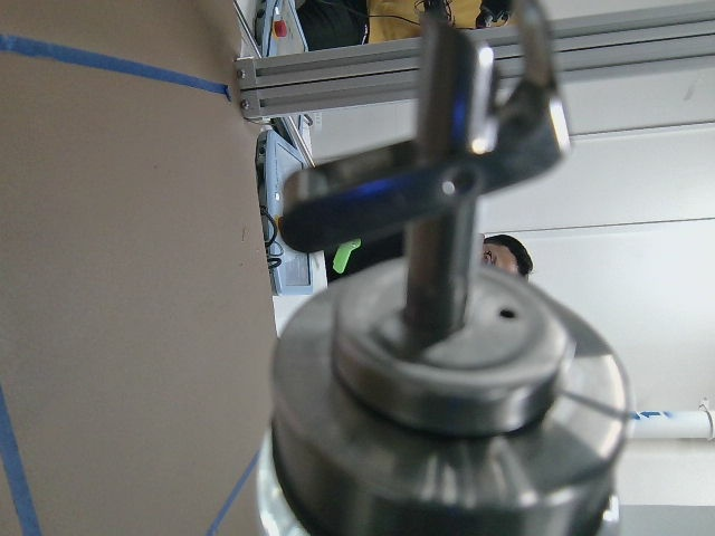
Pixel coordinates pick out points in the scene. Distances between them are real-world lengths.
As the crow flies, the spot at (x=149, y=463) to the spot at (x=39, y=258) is one hundred seventy-eight millimetres.
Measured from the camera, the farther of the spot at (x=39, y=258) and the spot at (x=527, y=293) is the spot at (x=39, y=258).
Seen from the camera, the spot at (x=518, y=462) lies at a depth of one hundred fifteen millimetres.
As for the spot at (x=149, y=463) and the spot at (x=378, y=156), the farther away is the spot at (x=149, y=463).
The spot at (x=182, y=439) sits four hundred twenty-nine millimetres from the camera.
